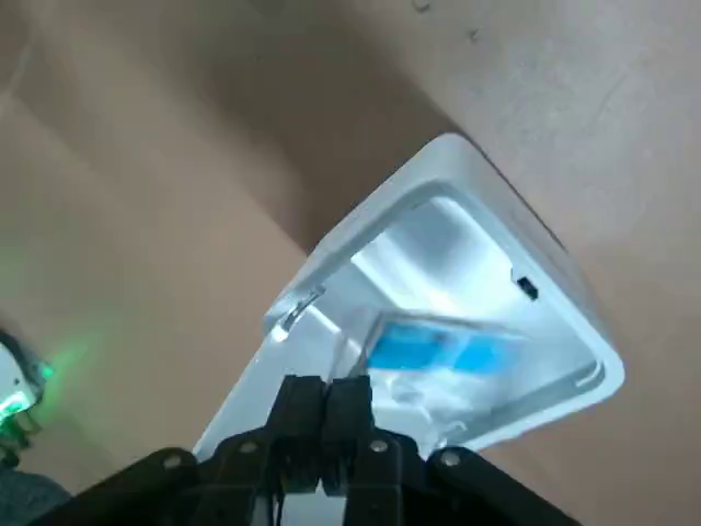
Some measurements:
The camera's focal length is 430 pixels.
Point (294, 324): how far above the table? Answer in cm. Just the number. 12
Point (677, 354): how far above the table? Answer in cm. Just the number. 0
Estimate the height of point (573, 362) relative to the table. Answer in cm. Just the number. 9
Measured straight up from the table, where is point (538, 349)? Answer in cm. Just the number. 7
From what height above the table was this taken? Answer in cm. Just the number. 29
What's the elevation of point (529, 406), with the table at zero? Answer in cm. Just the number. 11
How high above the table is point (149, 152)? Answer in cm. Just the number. 0
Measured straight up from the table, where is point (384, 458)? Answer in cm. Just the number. 23
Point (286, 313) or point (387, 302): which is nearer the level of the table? point (387, 302)
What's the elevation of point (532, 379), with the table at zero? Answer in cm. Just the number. 9
